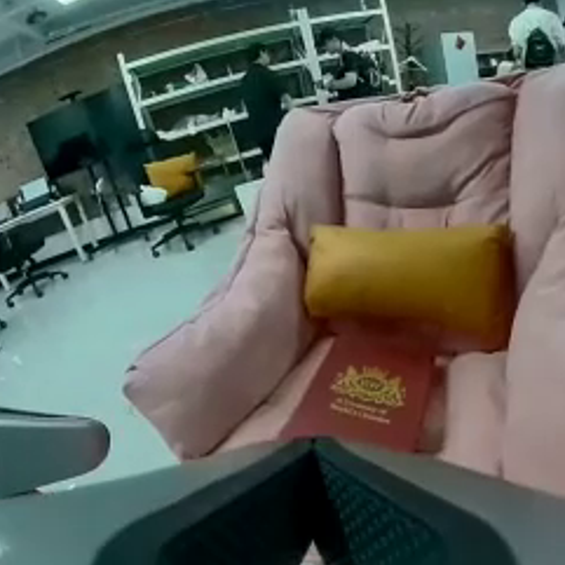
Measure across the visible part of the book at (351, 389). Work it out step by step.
Physical size ≈ 16.8 cm
Edge pixels: (310, 386), (427, 397)
Apparent size = √((427 − 310)² + (397 − 386)²) = 118 px
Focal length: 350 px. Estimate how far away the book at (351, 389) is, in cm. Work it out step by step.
Distance = focal length × physical size ÷ apparent size = 350 × 16.8 ÷ 118 = 49.8 cm
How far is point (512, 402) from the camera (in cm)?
37.1
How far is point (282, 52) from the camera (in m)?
3.840
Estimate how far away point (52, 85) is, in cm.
336.7
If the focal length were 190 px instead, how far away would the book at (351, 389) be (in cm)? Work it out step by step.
Distance = focal length × physical size ÷ apparent size = 190 × 16.8 ÷ 118 = 27.1 cm
